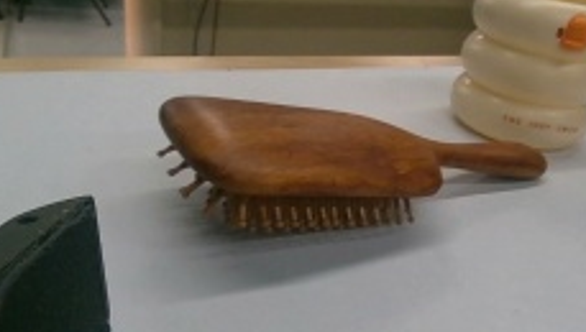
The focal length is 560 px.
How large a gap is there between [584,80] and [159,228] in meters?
0.285

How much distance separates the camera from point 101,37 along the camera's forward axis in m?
2.890

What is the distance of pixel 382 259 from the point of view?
0.252m

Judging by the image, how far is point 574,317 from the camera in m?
0.228

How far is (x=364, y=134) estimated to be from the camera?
0.259 metres

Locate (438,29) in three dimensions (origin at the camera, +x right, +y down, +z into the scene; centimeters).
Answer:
(49.5, -46.0, 189.2)

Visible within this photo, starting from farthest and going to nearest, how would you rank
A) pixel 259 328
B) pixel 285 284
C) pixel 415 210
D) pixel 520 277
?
pixel 415 210 → pixel 520 277 → pixel 285 284 → pixel 259 328

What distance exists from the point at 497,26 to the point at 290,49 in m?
1.402

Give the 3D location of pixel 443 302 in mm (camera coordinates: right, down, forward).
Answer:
(64, 58, 229)

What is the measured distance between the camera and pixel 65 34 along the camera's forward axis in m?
2.866

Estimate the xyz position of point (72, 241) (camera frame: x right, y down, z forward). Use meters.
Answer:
(-0.032, 0.011, 0.081)

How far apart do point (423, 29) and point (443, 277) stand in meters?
1.749

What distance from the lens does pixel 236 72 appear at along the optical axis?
45.9 cm

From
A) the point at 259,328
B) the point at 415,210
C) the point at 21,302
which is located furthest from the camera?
the point at 415,210

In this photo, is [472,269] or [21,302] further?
[472,269]

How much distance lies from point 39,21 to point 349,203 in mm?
3206

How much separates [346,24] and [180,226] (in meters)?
1.602

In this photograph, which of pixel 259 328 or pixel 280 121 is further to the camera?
pixel 280 121

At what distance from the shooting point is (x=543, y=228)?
0.294m

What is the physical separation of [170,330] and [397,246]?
0.117 meters

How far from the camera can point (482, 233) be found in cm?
28.2

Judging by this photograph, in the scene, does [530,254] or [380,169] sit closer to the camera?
[380,169]

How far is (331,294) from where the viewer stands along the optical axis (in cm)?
22.6
